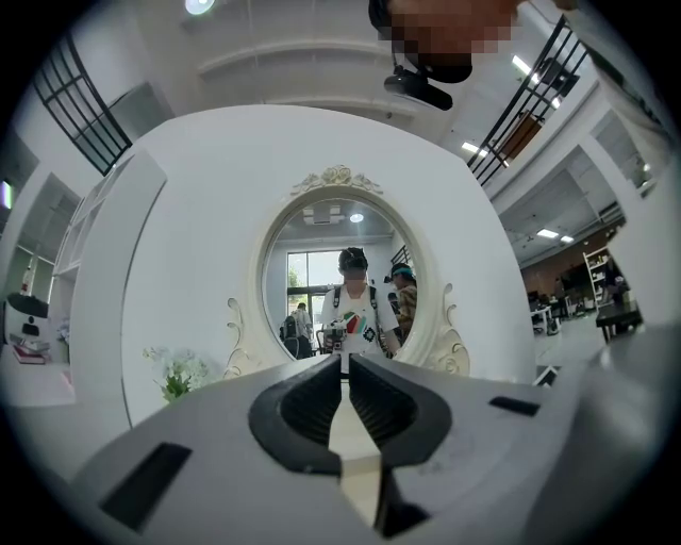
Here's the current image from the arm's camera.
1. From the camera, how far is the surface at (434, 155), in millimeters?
732 mm, roughly.
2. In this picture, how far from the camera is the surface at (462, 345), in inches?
14.8 in, roughly.
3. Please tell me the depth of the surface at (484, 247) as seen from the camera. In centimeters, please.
Roughly 53.4 cm from the viewpoint.
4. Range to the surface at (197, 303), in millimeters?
I'd estimate 366 mm.
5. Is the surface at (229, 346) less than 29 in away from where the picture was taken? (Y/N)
Y
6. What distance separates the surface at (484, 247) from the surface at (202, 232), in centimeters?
It's about 107.2 cm.
